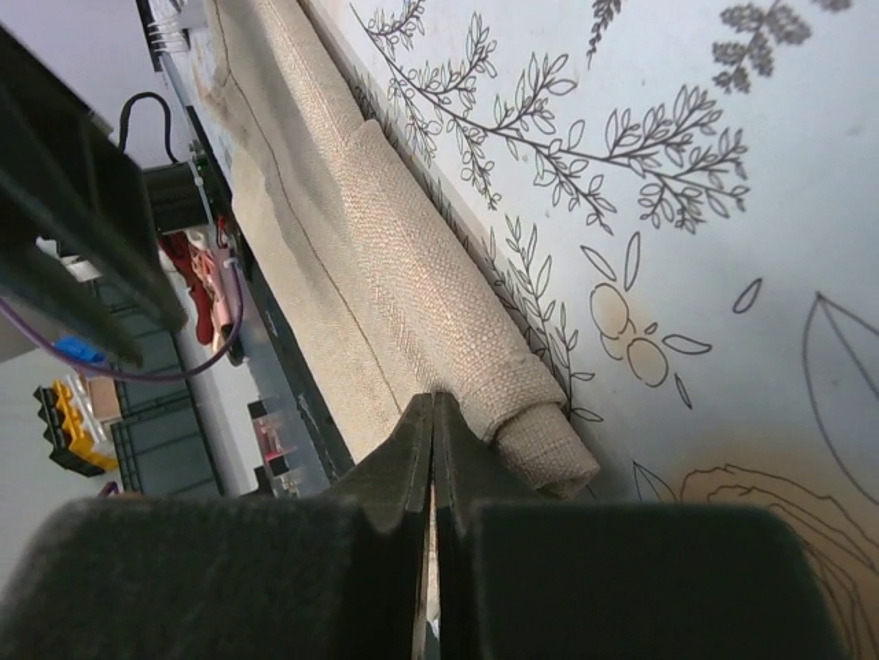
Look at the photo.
| remaining TCP advance to the cloth @ 392,312 | 0.01 meters |
| the cloth @ 392,312 lateral position vs fingertips | 0.01 meters to the left |
